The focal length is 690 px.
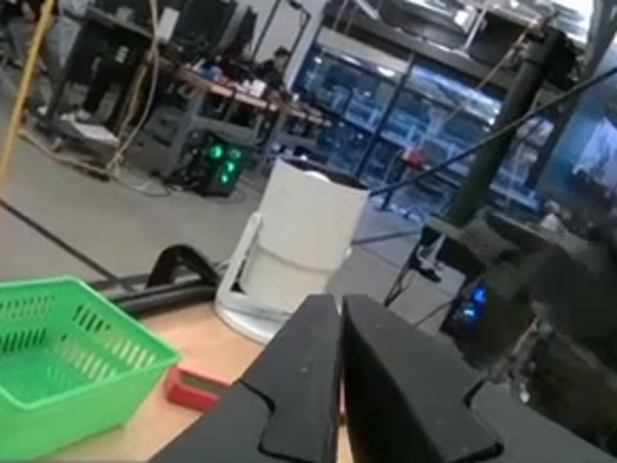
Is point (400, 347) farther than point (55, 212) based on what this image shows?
No

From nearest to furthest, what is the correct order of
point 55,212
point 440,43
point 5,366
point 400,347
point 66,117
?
point 400,347
point 5,366
point 55,212
point 66,117
point 440,43

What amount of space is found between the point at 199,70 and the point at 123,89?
50.2cm

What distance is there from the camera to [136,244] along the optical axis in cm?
327.9

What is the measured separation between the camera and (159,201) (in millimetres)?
4076

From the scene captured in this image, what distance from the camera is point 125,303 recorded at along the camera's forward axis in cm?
61.0

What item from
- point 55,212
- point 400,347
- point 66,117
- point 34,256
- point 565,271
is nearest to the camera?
point 400,347

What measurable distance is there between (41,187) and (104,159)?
82.7cm

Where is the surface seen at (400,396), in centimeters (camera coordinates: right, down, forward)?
(1.0, 1.7, 7.5)

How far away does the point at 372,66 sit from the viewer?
4.58 metres

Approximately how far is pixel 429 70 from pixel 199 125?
1555 millimetres

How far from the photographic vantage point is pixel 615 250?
16.39 inches

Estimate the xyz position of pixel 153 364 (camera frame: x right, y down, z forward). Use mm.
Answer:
(-101, 86, 444)

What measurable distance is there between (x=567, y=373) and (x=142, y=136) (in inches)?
173.26

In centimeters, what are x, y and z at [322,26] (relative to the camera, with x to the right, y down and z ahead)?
(8.9, -141.0, 465.5)

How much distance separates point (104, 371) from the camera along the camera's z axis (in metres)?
0.48

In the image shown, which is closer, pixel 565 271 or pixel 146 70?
pixel 565 271

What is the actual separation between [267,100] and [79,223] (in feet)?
6.30

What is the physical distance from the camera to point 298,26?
4.66 metres

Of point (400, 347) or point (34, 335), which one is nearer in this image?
point (400, 347)

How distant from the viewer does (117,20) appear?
13.014 feet

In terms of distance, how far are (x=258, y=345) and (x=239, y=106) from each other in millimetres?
4085

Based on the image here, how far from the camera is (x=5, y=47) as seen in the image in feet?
14.27
